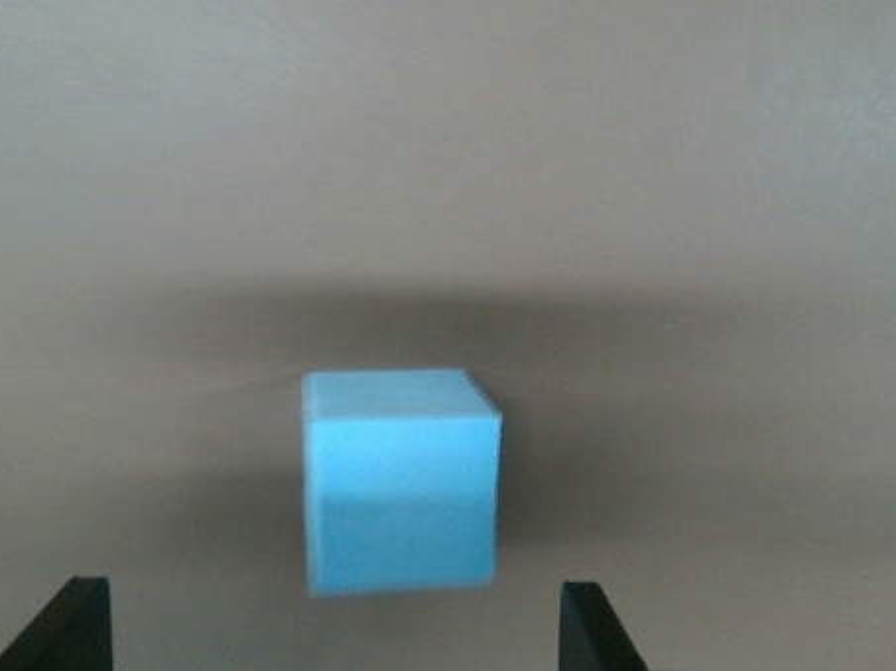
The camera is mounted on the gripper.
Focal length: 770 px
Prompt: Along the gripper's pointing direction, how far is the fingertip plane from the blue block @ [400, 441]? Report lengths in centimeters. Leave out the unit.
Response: 6.2

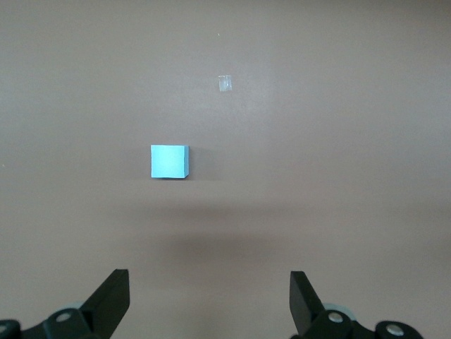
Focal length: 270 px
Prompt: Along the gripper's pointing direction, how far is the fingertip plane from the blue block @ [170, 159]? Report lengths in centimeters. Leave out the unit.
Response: 36.0

